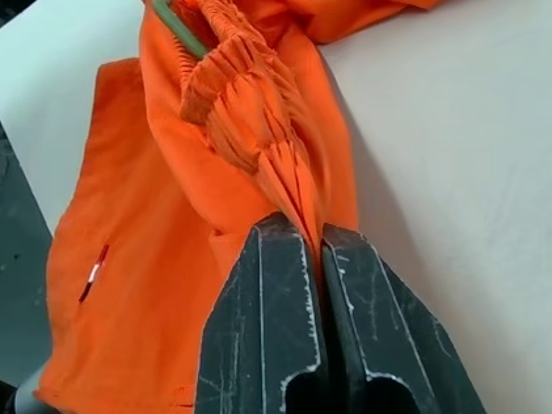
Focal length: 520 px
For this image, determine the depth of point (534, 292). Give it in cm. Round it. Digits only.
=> 17
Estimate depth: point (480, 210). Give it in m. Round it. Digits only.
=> 0.20
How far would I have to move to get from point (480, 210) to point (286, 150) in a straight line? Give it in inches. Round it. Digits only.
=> 5
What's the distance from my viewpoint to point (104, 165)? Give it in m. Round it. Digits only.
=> 0.30
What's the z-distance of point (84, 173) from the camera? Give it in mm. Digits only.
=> 303
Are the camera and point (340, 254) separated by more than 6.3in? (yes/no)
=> no
